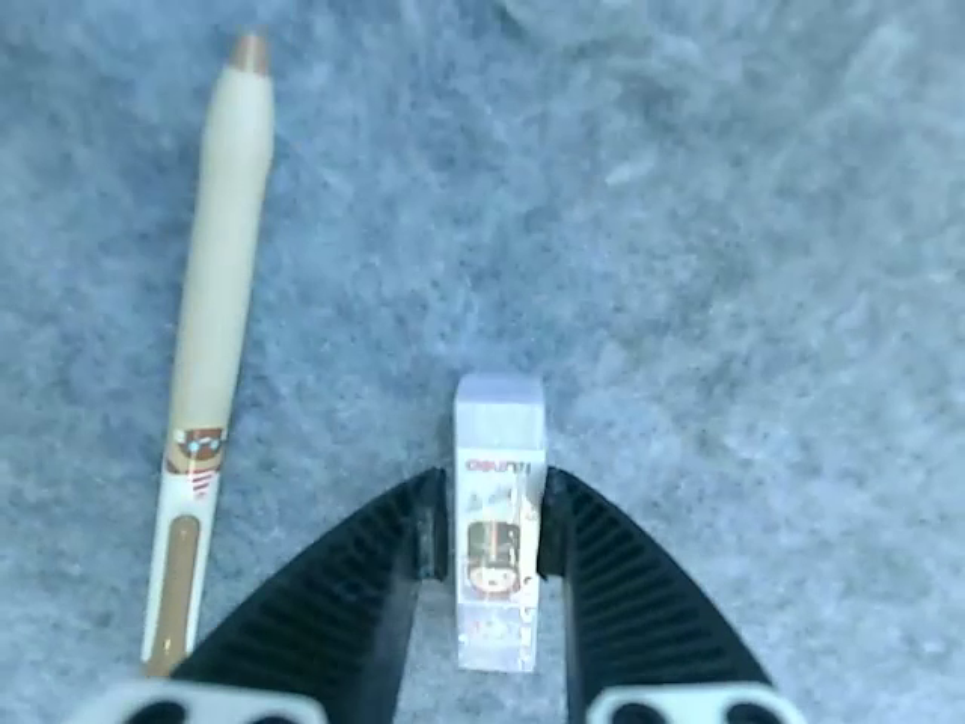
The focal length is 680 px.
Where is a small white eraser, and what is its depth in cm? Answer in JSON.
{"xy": [498, 427], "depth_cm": 11.6}
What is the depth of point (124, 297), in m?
0.128
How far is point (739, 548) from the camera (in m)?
0.144
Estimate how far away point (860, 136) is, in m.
0.117
